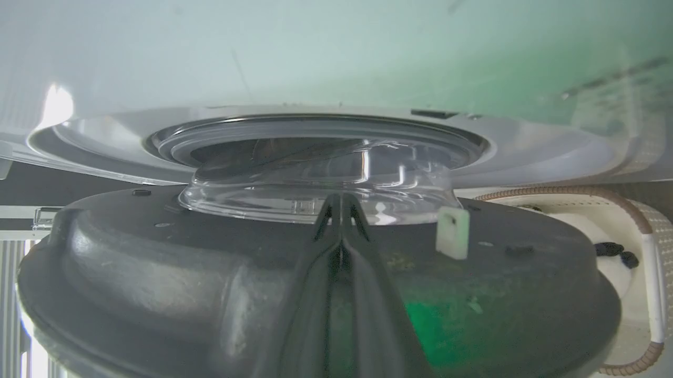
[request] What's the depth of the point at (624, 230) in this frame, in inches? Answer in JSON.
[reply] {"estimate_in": 13.6}
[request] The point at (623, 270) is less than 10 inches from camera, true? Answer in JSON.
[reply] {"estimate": false}
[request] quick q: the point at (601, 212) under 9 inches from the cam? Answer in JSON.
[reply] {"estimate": false}
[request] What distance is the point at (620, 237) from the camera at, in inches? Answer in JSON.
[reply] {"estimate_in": 13.5}
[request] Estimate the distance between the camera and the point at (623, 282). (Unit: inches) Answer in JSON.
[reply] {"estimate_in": 13.1}
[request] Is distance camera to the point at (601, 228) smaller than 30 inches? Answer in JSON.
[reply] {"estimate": true}
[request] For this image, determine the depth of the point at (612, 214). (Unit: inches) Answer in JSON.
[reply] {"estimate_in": 14.1}
